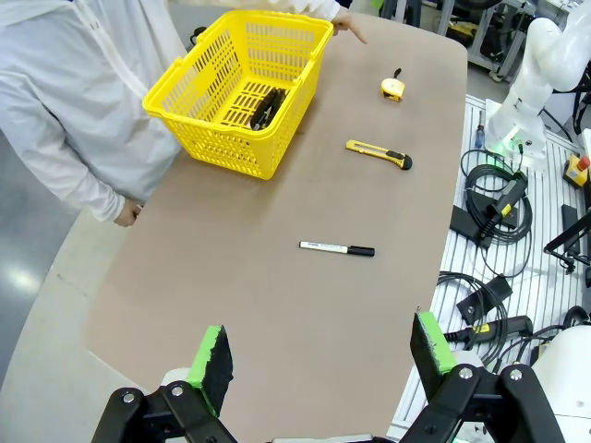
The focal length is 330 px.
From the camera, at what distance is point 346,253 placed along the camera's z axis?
594 mm

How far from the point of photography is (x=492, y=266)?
71.3 centimetres

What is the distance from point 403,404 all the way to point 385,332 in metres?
0.21

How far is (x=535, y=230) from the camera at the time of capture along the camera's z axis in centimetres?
74.6

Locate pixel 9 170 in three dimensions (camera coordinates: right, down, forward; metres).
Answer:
(-2.212, -0.426, 1.911)

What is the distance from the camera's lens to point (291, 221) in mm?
627

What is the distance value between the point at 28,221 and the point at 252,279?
200.8cm

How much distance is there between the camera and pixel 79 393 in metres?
1.27

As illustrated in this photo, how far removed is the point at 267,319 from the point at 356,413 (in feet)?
0.72

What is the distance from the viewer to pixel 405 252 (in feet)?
1.94

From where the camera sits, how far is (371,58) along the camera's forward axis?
82.4 centimetres

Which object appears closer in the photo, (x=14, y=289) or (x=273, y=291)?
(x=273, y=291)

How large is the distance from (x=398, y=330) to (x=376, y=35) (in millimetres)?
826

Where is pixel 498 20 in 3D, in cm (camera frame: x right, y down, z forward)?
(170.5, -169.7, 202.9)

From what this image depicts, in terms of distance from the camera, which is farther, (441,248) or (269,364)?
(441,248)

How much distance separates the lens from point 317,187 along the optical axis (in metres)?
0.66

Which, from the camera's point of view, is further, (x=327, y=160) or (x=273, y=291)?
(x=327, y=160)
